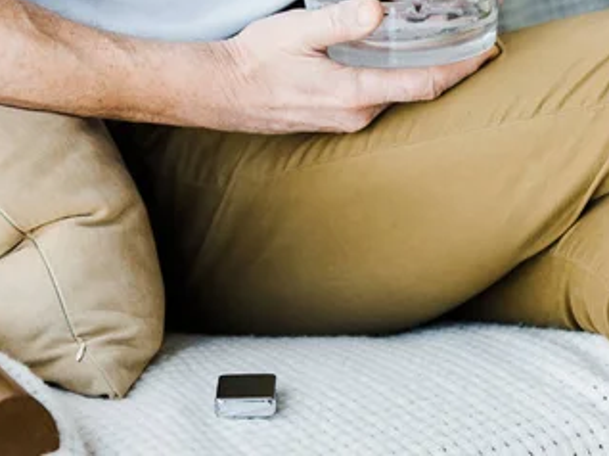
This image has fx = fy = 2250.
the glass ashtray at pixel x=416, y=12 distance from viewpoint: 1598 mm
